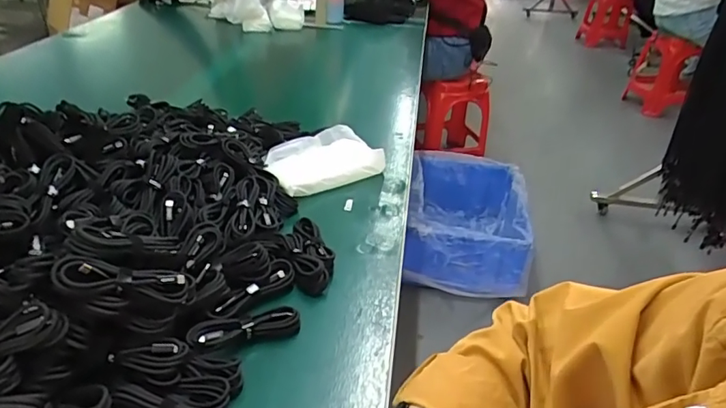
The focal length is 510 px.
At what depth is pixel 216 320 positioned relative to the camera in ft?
1.715

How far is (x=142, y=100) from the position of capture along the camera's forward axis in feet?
3.283

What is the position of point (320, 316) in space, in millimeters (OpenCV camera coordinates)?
(-47, 125, 567)

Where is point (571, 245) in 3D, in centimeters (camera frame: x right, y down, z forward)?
(86.4, 17.1, 211.9)

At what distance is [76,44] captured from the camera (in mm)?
1908

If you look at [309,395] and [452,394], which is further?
[309,395]

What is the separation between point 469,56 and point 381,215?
166.3 cm

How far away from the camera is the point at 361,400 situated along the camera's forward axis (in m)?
0.470

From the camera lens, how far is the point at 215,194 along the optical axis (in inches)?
26.57

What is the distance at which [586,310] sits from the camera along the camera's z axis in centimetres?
33.5

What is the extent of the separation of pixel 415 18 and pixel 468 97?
635mm

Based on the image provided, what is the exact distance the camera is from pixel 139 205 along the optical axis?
618mm

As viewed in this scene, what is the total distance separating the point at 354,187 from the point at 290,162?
0.362ft

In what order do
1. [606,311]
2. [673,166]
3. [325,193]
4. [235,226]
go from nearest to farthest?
[606,311]
[235,226]
[325,193]
[673,166]

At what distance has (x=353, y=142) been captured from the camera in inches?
33.58

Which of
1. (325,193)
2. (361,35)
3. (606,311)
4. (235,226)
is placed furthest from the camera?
(361,35)

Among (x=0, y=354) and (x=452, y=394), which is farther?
(x=0, y=354)

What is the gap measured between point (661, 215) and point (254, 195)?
5.667 ft

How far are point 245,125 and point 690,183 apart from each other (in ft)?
5.053

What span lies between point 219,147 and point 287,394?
390 millimetres

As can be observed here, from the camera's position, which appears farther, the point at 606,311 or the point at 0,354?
the point at 0,354

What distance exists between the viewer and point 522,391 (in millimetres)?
349

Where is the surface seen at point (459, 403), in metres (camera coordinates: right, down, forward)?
(0.062, 0.128, 0.329)
